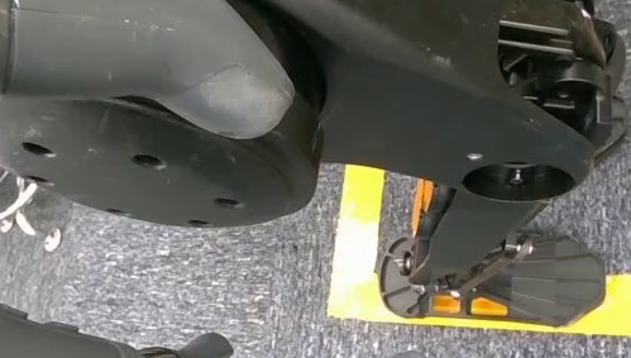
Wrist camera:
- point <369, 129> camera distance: 23.8 centimetres
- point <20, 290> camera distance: 132.5 centimetres
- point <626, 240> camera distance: 65.0 centimetres
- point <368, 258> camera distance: 82.4 centimetres
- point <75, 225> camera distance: 128.0 centimetres
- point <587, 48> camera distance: 24.9 centimetres
